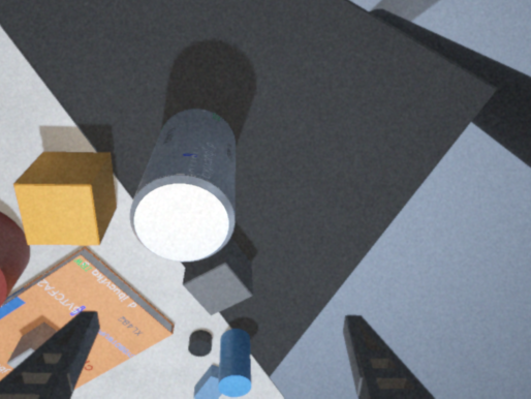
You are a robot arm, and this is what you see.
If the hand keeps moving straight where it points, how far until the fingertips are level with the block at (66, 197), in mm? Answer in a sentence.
Counting only the direction the gripper points, the block at (66, 197) is ahead of the jaw tips by 172 mm.
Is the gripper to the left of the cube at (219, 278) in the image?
Nope
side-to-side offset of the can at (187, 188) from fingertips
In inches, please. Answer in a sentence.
Laterally, the can at (187, 188) lies away from the gripper tips by 1.2 in to the left.
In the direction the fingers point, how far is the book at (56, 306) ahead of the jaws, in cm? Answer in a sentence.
To be level with the book at (56, 306), the gripper must still advance 21.8 cm.
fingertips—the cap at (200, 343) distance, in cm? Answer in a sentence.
Right now, the cap at (200, 343) is 35.3 cm from the gripper tips.
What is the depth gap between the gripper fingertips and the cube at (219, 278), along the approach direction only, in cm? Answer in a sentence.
Moving straight along its axis, the tool tip reaches the level of the cube at (219, 278) after 19.3 cm.
